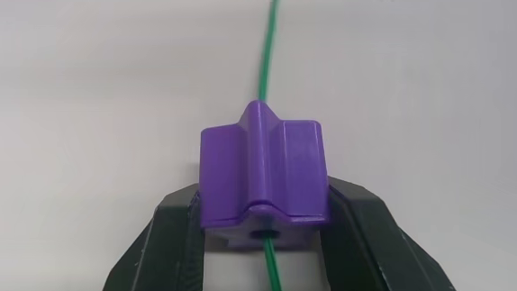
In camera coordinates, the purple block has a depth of 79 mm.
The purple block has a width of 31 mm.
